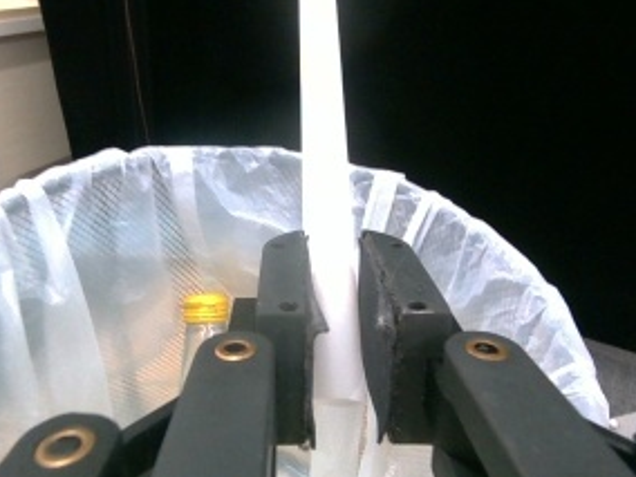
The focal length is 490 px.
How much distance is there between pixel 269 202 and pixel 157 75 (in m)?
1.332

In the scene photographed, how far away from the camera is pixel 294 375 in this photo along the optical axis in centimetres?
7.8

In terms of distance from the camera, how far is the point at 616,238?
0.881 m

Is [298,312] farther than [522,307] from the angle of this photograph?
No

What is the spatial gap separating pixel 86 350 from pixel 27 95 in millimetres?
1608

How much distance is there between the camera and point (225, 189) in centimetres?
26.3

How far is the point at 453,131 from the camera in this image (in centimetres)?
95.6

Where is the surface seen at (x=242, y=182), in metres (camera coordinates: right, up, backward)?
(-0.042, 0.031, -0.265)

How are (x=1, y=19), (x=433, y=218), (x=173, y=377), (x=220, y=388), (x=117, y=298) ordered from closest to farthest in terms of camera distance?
(x=220, y=388) → (x=433, y=218) → (x=117, y=298) → (x=173, y=377) → (x=1, y=19)

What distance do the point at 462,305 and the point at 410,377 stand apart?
0.154m

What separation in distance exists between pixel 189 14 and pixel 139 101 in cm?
31.0

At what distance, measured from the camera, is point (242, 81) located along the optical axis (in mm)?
1298

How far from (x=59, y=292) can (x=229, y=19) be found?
3.887 ft

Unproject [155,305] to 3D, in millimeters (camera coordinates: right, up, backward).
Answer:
(-98, -41, -286)

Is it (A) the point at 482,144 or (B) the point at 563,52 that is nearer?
(B) the point at 563,52

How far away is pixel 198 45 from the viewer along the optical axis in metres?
1.320

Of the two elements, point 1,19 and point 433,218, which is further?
point 1,19

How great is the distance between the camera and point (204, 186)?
0.259 metres

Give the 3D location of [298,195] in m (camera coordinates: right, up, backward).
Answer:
(-0.011, 0.024, -0.273)

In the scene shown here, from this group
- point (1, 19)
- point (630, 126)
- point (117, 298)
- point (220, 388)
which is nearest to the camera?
point (220, 388)

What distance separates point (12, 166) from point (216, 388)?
1831mm

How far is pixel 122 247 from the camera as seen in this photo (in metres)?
0.258

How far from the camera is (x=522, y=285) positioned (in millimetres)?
198
